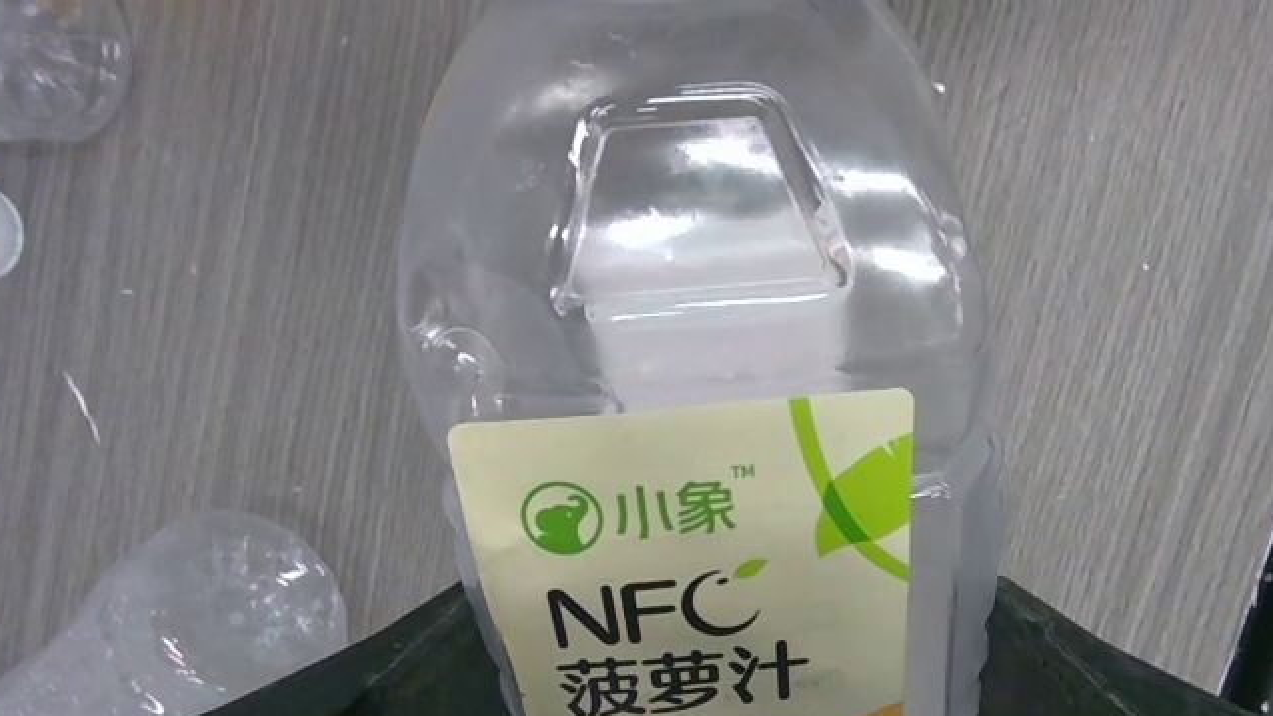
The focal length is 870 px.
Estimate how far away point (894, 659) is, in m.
0.109
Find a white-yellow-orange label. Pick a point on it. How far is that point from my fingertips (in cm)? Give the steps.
Where the fingertips would meet: at (737, 588), depth ≈ 14.9 cm
White-yellow-orange label: at (688, 531), depth ≈ 9.8 cm
Forward = object depth - fingertip depth = 9.8 - 14.9 = -5.1 cm
Right of the fingertips ≈ -0.4 cm
Down from the fingertips ≈ -1.3 cm
Distance = sqrt(forward^2 + right^2 + down^2) = sqrt((-5.1)^2 + (-0.4)^2 + (-1.3)^2) = 5.3 cm
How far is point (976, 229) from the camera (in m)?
0.249
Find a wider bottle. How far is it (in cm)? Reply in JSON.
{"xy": [694, 301], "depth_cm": 9.3}
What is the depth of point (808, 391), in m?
0.094
